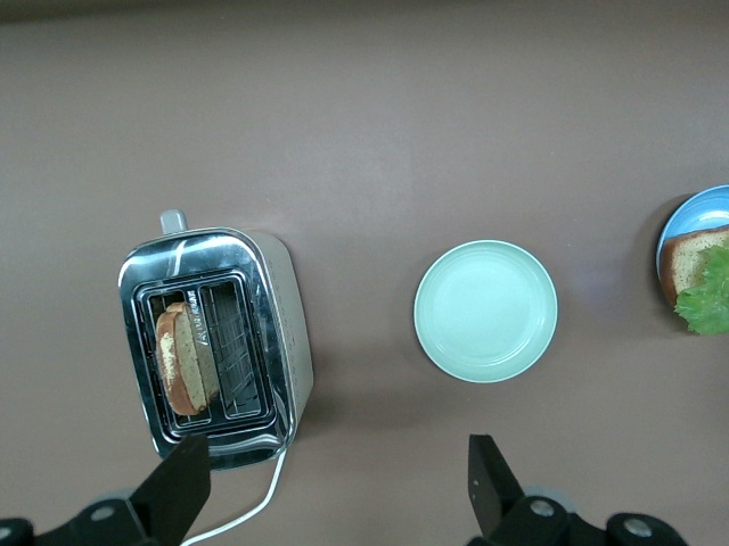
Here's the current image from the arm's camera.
Q1. Rotate the picture 90 degrees clockwise: which edge, bottom or top, is the toaster now closer to?
A1. Top

Q2. When laying out callouts, which side of the toaster, left or right, is nearer the gripper?
A2. Right

